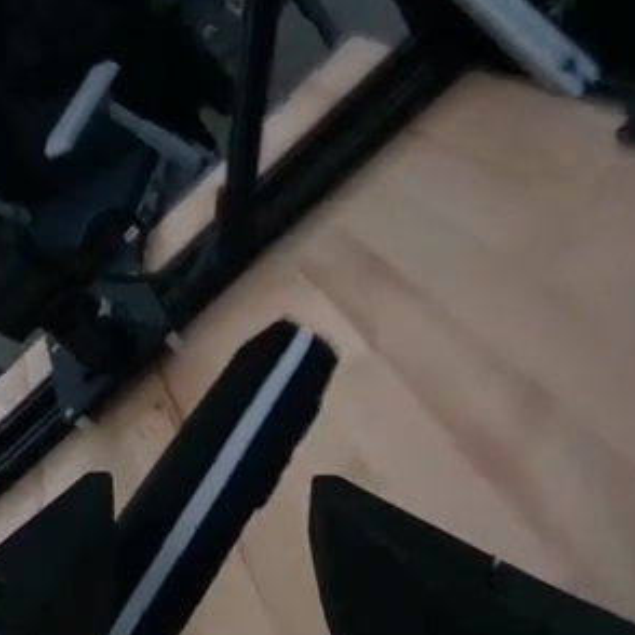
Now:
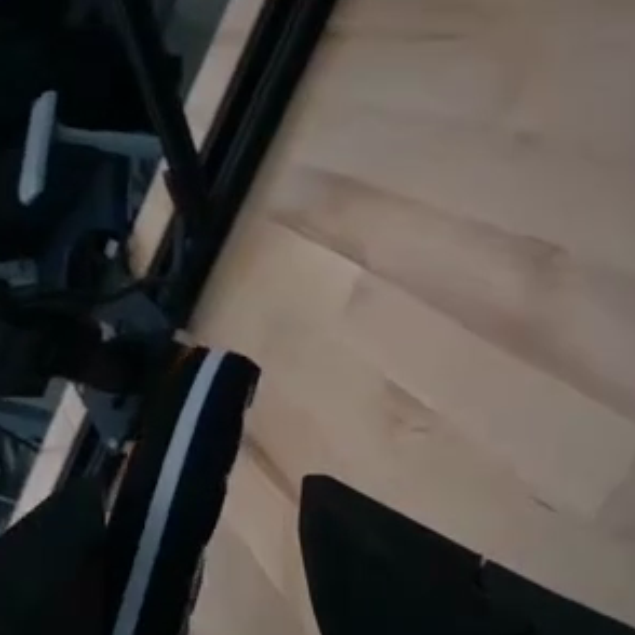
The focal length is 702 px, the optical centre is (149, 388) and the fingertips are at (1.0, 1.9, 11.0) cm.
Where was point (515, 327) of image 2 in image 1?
[489, 448]
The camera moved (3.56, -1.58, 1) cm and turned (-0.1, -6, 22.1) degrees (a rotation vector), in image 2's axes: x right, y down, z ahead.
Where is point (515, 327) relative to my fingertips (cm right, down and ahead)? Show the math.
In image 1: (489, 448)
Lens distortion: small
Without the rotation = (489, 448) rotated by (0.1, 6, -22.1) degrees = (580, 296)
Disparity in x = 580 − 515 = 65 px
Pixels from centre = 580 − 149 = 431 px
Depth = (focal length × move right − pixels from centre × move ahead) ÷ disparity = (702 × 3.56 − 431 × 1) ÷ 65 = (2499.12 − 431) ÷ 65 = 2068.12 ÷ 65 = 31.8 cm
Right of the camera = (x − centre x) × depth ÷ focal length = (515 − 149) × 31.8 ÷ 702 = 16.6 cm
Down from the camera = (y − centre y) × depth ÷ focal length = (327 − 388) × 31.8 ÷ 702 = -2.8 cm
From the fingertips = (right, down, depth) − fingertips = (16.6, -2.8, 31.8) − (1.0, 1.9, 11.0) = (15.6, -4.7, 20.8) cm
Between the fingers? no
